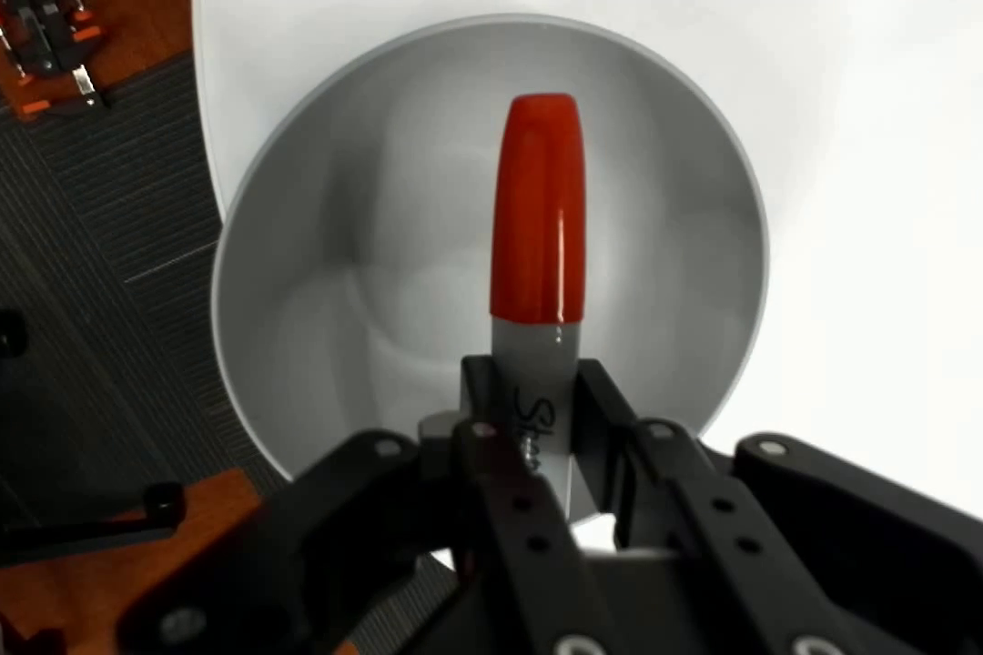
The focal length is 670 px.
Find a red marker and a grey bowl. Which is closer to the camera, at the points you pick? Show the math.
Red marker: at (539, 217), depth ≈ 14.9 cm
Grey bowl: at (404, 299), depth ≈ 27.0 cm
Comparison: 14.9 < 27.0
Closer: red marker
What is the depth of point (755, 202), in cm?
20.2
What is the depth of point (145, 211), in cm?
97.8
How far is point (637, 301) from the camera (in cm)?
26.4
